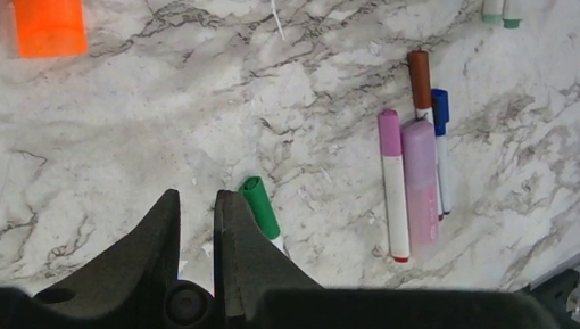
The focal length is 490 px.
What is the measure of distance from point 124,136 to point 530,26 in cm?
34.3

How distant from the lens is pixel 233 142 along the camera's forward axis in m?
0.27

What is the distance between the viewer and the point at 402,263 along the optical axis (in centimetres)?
40.5

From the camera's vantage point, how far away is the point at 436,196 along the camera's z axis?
38.0 centimetres

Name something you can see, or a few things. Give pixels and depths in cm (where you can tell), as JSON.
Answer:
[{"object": "green cap", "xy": [257, 199]}, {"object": "lilac cap", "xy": [389, 131], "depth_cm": 33.6}, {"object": "blue cap", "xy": [440, 105], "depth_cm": 35.4}, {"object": "dark red cap", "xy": [419, 76], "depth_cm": 33.8}, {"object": "loose orange cap", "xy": [48, 16], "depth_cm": 18.0}]

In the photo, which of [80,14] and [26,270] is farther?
[26,270]

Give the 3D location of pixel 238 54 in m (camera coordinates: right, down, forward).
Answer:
(-0.028, -0.058, 0.256)

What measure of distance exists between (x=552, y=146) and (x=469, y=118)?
0.14 m

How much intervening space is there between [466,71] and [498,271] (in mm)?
224

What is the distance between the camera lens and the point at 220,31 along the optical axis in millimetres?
245

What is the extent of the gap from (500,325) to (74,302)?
5.4 centimetres

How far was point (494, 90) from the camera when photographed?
0.41 metres

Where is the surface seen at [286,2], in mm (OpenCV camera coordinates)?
(-3, -87, 265)

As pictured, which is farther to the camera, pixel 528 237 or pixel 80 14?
pixel 528 237

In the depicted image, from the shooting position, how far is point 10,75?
190mm

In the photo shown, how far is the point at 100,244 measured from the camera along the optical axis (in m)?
0.24

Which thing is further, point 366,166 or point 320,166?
point 366,166

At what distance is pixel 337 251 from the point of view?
35.2 centimetres
